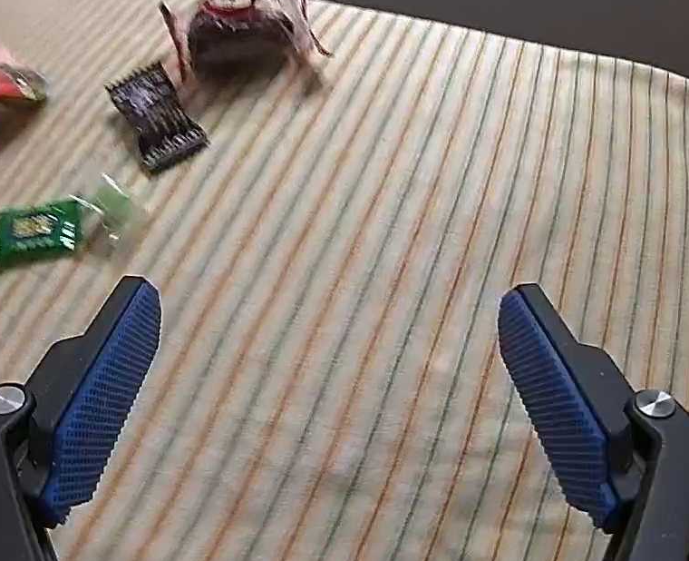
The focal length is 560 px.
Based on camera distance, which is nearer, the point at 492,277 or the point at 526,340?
the point at 526,340

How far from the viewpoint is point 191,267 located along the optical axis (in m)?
0.193

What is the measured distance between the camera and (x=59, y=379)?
81mm

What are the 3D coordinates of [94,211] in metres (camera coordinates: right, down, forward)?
(-0.095, -0.023, 0.197)

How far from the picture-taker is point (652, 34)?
487 millimetres

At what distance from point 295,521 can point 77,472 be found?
0.296 feet

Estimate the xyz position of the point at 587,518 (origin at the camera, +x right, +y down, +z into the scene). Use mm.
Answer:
(70, 75, 145)

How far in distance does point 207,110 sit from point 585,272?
0.166 meters

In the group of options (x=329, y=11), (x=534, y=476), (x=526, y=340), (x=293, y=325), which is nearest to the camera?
(x=526, y=340)

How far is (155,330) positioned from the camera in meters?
0.113

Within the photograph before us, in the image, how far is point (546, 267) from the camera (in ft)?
0.612

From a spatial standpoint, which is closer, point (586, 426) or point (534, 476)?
point (586, 426)

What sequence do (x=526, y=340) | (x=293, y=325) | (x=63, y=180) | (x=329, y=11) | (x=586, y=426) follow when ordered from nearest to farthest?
(x=586, y=426)
(x=526, y=340)
(x=293, y=325)
(x=63, y=180)
(x=329, y=11)

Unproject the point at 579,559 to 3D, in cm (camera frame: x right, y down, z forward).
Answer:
(6.7, 8.6, 14.0)

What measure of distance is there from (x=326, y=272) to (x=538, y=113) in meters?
0.113

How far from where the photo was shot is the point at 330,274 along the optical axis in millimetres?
189

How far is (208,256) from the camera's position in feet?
0.640

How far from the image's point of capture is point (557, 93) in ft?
0.729

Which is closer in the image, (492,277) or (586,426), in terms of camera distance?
(586,426)

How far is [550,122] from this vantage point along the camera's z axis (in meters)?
0.215

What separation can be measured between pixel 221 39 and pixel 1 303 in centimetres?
14.2

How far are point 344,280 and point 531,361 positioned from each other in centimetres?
9.4
